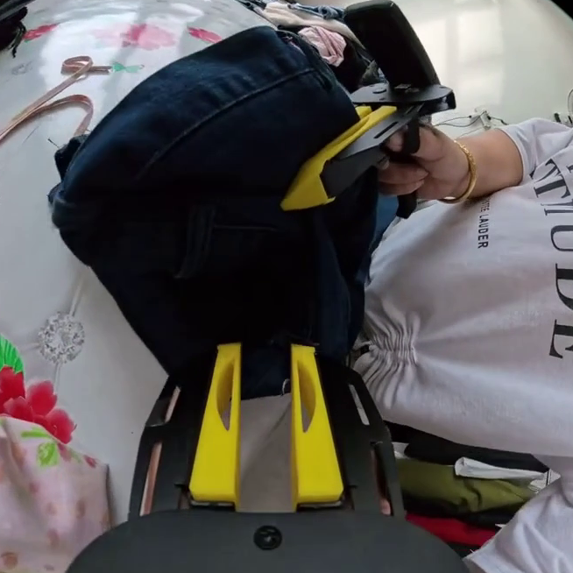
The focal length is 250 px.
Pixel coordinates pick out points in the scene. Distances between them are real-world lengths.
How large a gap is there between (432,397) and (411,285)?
0.165 metres

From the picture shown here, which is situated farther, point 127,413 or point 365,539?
point 127,413

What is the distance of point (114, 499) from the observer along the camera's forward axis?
0.403 feet

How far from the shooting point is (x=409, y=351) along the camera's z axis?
329 mm

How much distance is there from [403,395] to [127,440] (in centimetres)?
36.1

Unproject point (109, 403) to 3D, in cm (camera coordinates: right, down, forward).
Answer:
(-15.5, 9.3, 16.1)

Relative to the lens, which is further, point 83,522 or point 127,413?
point 127,413

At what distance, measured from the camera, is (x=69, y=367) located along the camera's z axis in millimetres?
151

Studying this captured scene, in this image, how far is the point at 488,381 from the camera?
0.231 metres

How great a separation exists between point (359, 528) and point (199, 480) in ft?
0.148

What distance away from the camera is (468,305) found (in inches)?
10.79

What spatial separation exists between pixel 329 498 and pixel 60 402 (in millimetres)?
222

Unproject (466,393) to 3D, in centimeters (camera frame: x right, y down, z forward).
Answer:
(23.6, 12.2, 24.7)

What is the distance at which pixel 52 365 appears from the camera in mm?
141

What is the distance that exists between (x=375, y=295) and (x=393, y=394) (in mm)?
162

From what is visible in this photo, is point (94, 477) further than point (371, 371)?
No

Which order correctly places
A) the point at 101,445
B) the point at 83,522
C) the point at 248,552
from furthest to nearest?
1. the point at 101,445
2. the point at 83,522
3. the point at 248,552

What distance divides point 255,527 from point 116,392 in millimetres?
198

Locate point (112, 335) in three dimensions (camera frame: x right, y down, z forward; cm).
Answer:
(-15.7, 3.6, 18.5)

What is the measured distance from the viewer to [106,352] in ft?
0.580

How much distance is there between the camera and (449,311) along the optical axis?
0.962 feet

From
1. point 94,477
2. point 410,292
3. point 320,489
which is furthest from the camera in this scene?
point 410,292

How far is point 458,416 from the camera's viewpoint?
0.809ft
